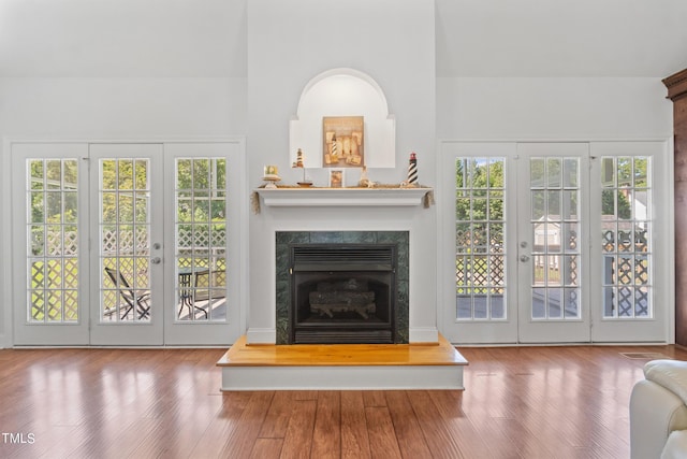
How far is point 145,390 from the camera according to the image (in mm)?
2914

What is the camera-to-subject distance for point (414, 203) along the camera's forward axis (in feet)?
10.4

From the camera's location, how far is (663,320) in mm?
4023

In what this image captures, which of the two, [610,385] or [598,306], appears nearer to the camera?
[610,385]

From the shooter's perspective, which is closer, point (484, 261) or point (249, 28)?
point (249, 28)

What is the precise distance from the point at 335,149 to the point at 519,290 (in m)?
2.51

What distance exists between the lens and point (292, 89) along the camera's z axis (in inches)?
129

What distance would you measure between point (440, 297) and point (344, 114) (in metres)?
2.17

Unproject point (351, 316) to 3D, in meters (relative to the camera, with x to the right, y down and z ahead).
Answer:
(0.07, 0.80, 3.39)

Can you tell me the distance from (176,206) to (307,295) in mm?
1816

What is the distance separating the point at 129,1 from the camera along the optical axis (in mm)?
3334

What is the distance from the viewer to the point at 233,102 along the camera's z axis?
3.96m

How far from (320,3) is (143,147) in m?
2.36

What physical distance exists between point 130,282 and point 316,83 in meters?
2.89

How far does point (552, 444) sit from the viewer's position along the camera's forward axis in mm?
2178

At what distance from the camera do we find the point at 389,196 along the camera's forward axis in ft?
10.3

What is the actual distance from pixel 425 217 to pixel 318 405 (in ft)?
5.79

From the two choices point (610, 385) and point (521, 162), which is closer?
point (610, 385)

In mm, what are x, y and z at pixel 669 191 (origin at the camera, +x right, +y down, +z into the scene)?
(3545, -409, 4020)

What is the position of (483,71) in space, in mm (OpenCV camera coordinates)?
(1479, -1666, 3898)

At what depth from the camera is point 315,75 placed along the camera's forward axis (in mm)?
3283
